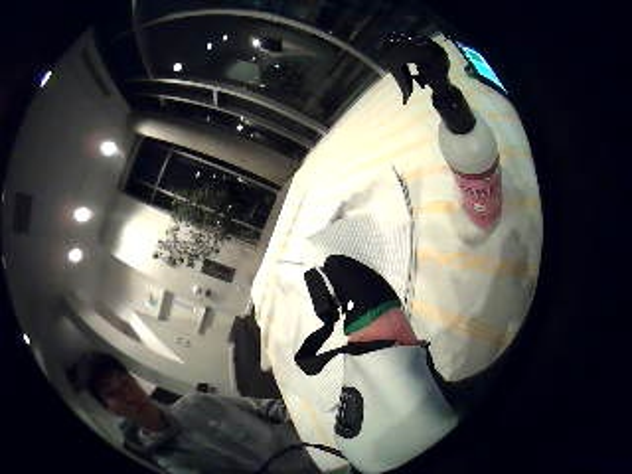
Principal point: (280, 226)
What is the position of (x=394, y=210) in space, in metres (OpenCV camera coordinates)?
(0.179, -0.026, 0.206)

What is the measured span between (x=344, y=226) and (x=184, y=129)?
10.032 feet

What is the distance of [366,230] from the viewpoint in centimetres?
24.4

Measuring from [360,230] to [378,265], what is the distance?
0.245 ft

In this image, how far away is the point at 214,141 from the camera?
2.28m

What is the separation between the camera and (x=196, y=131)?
7.047 ft

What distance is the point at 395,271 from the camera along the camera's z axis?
0.559 ft

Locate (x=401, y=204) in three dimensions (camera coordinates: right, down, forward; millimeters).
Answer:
(185, -34, 193)

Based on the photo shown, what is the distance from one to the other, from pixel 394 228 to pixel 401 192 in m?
0.06

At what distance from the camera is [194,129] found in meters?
2.13

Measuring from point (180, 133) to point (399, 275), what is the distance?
3199 mm

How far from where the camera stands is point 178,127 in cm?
204.6

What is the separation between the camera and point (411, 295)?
13.9 cm

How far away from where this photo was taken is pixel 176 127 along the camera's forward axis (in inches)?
80.20

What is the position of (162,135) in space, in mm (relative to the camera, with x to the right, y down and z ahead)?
(-2114, -1650, 2033)

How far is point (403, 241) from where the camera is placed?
175mm
